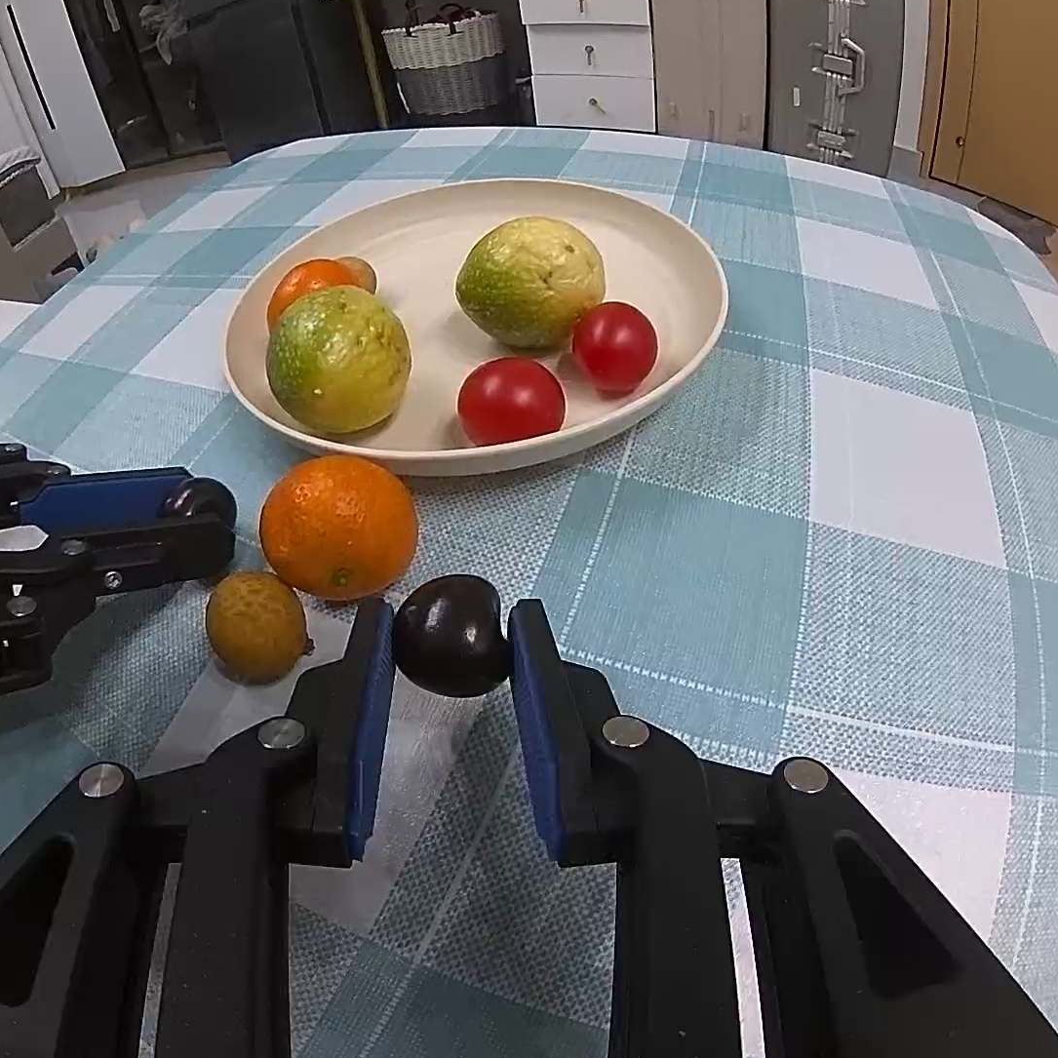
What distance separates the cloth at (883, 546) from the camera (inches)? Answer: Maybe 5.7 inches.
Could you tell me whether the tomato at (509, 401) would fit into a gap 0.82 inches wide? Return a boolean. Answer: false
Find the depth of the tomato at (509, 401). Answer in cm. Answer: That's 16.7 centimetres.
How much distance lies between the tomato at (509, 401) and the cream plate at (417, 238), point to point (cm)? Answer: 16.1 centimetres or so.
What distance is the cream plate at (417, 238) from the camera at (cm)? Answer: Estimated at 28.9 centimetres.
